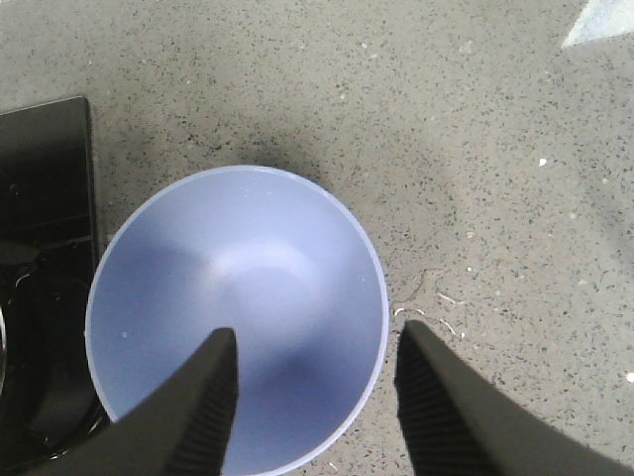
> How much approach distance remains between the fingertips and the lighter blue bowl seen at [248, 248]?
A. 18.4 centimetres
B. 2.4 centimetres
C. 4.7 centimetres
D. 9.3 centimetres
A
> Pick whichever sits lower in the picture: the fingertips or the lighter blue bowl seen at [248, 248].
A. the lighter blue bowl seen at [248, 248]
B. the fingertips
B
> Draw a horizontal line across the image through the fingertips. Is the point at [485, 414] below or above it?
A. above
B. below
B
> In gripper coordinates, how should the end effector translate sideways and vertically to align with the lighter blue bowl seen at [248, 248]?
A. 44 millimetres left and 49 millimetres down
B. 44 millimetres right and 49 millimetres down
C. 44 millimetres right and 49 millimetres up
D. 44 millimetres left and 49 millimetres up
A
